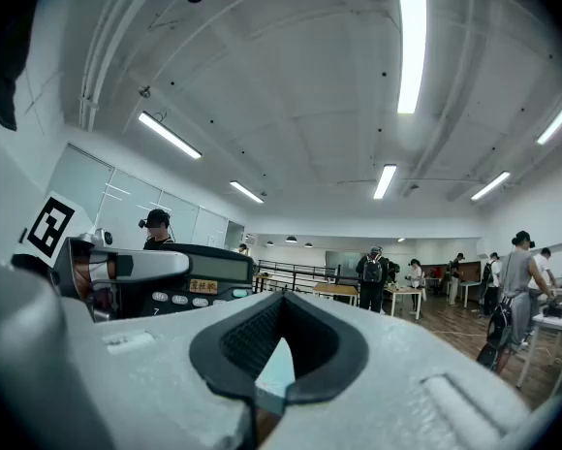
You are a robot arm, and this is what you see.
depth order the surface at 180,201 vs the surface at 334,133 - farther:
surface at 180,201
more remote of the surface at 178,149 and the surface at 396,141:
surface at 178,149
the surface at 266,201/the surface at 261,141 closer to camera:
surface at 261,141
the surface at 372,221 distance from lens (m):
3.9
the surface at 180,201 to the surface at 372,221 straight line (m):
5.3
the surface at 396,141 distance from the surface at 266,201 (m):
4.5
